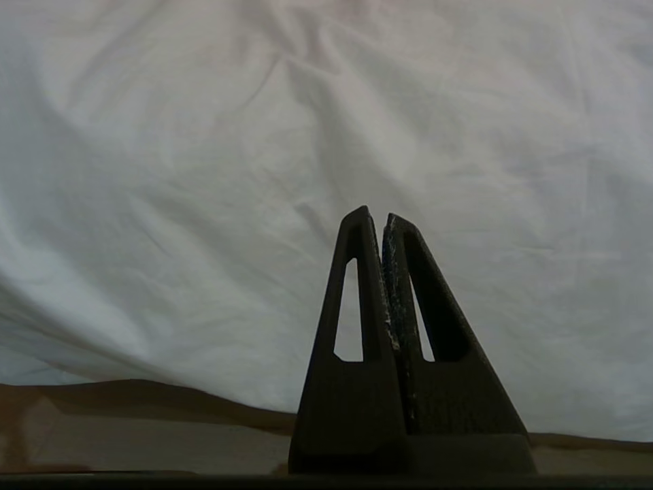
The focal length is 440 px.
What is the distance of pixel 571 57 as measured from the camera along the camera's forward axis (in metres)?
0.316

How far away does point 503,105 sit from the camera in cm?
29.7

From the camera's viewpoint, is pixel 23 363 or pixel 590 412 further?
pixel 23 363

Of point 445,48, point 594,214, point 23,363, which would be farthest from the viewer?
point 23,363

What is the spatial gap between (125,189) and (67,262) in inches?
3.12

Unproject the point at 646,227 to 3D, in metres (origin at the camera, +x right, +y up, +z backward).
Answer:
(0.216, 0.012, -0.283)

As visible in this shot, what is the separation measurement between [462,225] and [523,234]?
0.137ft

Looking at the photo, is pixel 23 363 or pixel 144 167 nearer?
pixel 144 167

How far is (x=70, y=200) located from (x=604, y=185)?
36.4cm

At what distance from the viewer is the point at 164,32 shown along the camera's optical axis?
1.213 ft

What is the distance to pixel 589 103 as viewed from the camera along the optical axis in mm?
300

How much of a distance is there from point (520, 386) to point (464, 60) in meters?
0.237

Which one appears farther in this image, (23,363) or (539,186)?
(23,363)

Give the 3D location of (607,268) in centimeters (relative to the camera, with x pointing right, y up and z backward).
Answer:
(18.9, -1.6, -28.4)

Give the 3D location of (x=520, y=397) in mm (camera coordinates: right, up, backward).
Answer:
(135, -106, -296)

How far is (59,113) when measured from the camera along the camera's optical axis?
0.322m

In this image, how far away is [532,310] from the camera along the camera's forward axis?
28.8 centimetres

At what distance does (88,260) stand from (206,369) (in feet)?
0.391

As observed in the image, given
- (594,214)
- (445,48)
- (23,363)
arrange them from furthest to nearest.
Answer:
(23,363)
(445,48)
(594,214)

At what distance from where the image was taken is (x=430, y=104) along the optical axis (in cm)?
30.1

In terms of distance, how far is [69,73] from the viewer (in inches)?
13.32

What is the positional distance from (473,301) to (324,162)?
5.43 inches

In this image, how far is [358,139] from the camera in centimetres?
29.5
